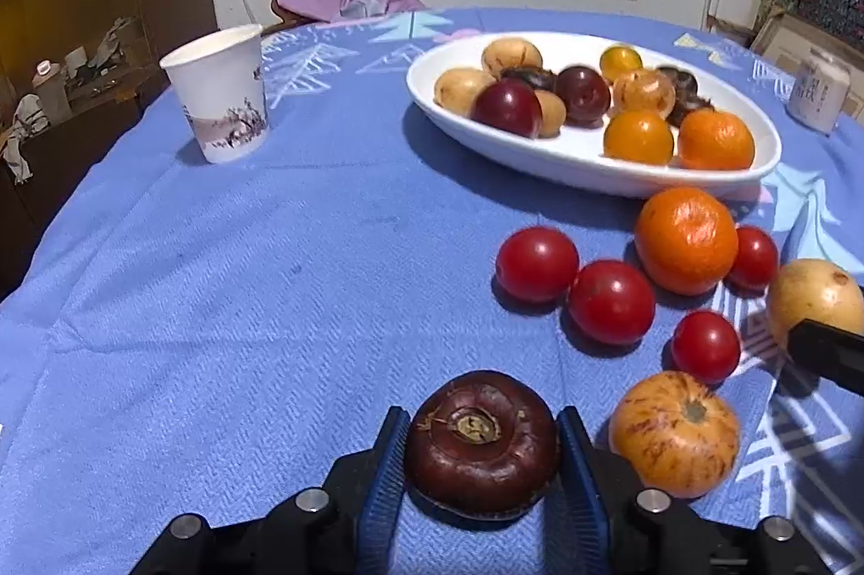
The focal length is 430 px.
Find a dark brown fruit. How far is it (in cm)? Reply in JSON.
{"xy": [481, 447], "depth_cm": 10.5}
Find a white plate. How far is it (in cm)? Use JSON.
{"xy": [571, 159], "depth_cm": 17.5}
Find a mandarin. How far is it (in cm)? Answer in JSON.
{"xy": [684, 231], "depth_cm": 15.4}
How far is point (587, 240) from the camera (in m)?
0.196
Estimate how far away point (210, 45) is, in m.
0.217
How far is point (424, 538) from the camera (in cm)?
11.1
